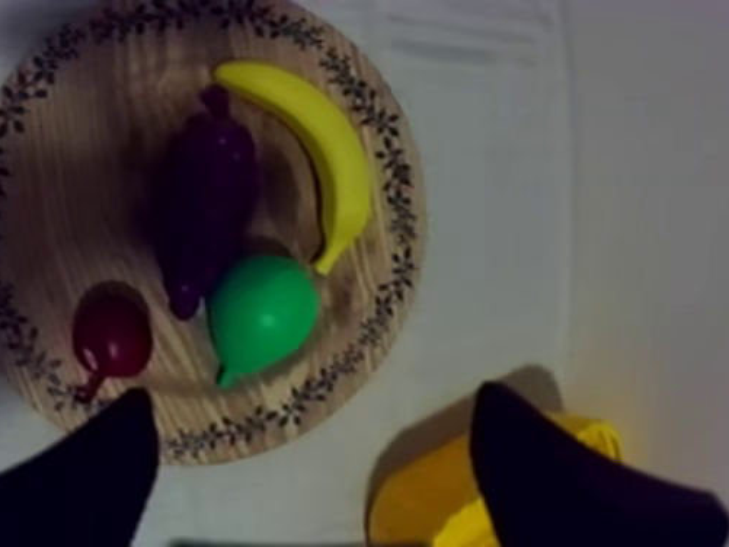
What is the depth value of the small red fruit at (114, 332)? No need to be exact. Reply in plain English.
Looks like 27 centimeters.

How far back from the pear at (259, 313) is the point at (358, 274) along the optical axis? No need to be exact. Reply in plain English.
I'd say 9 centimeters.

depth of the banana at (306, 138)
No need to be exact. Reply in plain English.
Approximately 34 centimeters.

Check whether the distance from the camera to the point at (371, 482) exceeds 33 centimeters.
yes

